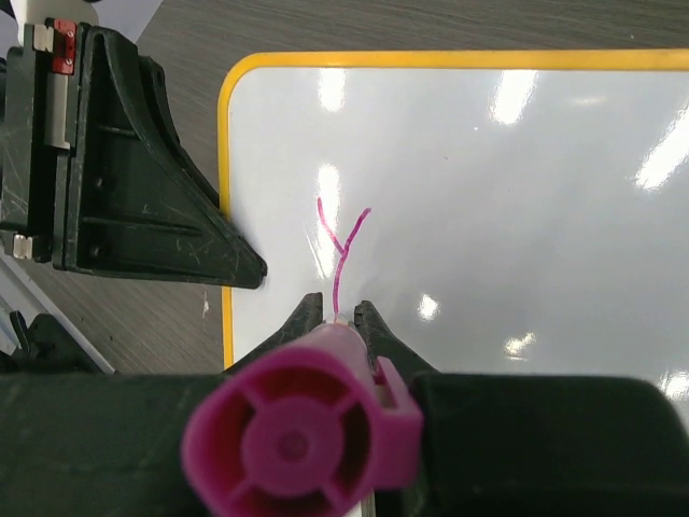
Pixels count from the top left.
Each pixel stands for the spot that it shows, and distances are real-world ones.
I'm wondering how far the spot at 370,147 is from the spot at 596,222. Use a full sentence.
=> The vector from the spot at 596,222 to the spot at 370,147 has a length of 82 mm.
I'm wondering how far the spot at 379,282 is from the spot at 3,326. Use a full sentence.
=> The vector from the spot at 3,326 to the spot at 379,282 has a length of 489 mm.
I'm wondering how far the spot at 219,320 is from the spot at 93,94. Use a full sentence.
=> The vector from the spot at 93,94 to the spot at 219,320 has a length of 230 mm.
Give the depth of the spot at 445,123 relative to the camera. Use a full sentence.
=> In this image, the depth of the spot at 445,123 is roughly 146 mm.
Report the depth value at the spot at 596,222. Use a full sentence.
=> Relative to the camera, the spot at 596,222 sits at a depth of 131 mm.
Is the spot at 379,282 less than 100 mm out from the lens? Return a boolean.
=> False
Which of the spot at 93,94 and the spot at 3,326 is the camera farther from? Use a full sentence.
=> Comparing how far the spot at 93,94 and the spot at 3,326 are from the camera, the farther is the spot at 3,326.
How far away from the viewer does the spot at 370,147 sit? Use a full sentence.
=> The distance between the camera and the spot at 370,147 comes out to 163 mm.
